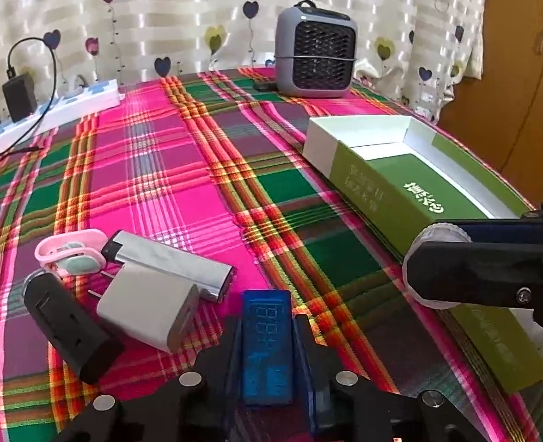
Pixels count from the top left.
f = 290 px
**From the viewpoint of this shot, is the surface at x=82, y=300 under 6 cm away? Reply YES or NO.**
NO

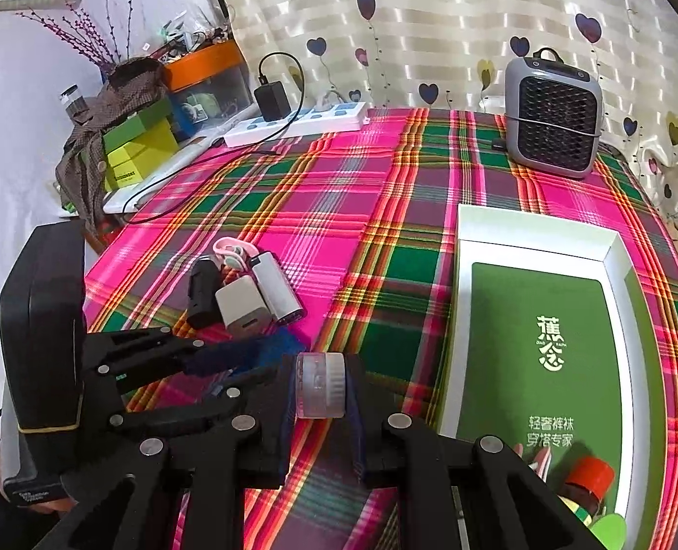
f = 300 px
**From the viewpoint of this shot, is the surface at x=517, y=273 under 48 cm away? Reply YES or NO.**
YES

